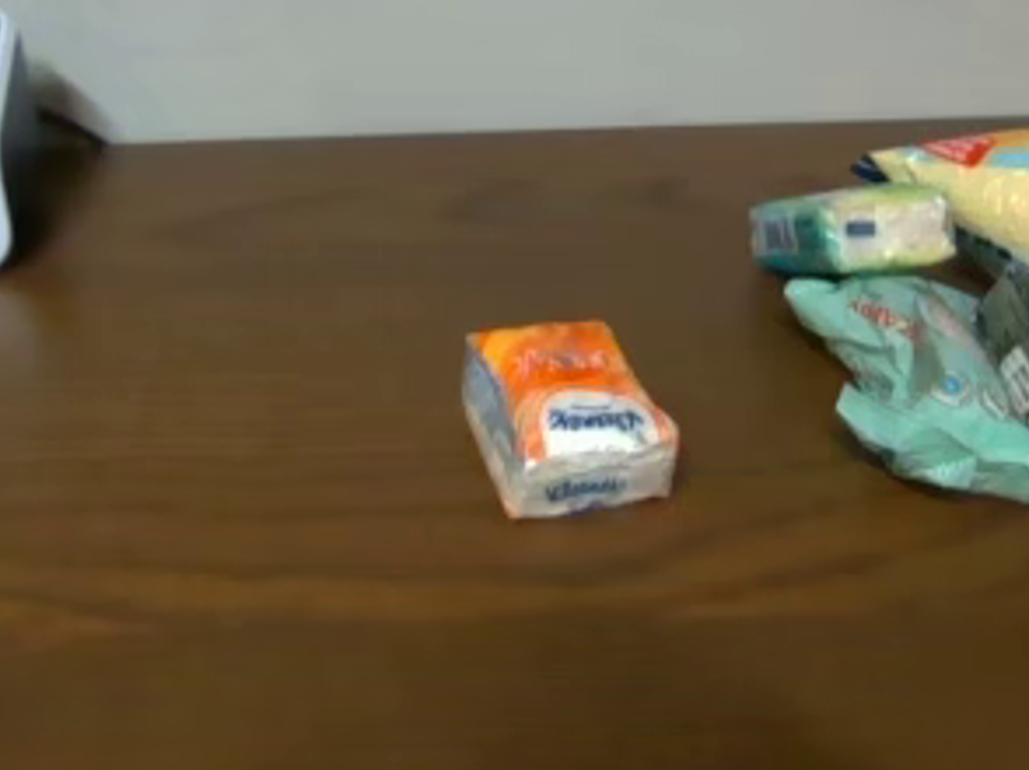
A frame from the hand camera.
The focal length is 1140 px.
Going by the photo, to move the small packet near column 561, row 414 to where the teal packet near column 929, row 414 is, would you go right or left?
Answer: right
If the fingers spread to 4 cm, is the small packet near column 561, row 414 too wide for them? Answer yes or no.
Answer: yes
